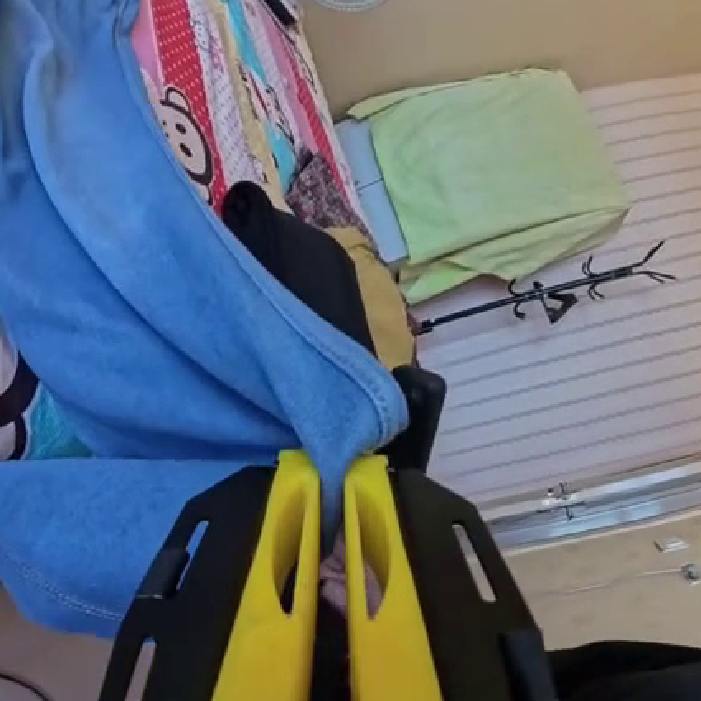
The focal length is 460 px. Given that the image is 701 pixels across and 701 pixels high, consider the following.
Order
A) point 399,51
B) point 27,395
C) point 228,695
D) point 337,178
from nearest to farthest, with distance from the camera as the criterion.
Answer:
point 228,695 → point 27,395 → point 337,178 → point 399,51

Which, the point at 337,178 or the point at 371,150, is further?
the point at 371,150

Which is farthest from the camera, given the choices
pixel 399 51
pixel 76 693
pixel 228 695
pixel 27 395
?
pixel 399 51

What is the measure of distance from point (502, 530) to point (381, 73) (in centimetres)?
238.8

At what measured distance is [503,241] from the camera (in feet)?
7.915

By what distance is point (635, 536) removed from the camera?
1472mm

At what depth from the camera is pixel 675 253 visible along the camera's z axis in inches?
96.10

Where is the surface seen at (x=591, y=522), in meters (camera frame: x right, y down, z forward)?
(1.066, 0.700, 1.773)

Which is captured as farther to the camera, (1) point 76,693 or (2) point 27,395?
(1) point 76,693

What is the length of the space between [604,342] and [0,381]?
2.818 meters

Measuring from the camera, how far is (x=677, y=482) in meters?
1.704

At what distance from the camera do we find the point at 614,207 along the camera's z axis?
7.541 ft

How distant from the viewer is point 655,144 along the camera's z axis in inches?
99.36

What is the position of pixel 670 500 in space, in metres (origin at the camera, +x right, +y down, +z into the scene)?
(1.440, 0.589, 1.711)

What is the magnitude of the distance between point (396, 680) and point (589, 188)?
2.774 m

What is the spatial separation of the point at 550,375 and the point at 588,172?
116.9 cm

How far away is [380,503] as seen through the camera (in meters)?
0.100

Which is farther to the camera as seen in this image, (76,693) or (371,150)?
(371,150)

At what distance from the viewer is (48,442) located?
292 millimetres

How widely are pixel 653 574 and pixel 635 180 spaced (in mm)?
2375

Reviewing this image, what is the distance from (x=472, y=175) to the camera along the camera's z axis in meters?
2.393

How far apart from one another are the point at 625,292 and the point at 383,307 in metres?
2.124

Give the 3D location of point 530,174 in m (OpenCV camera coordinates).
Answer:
(0.946, -0.979, 2.362)
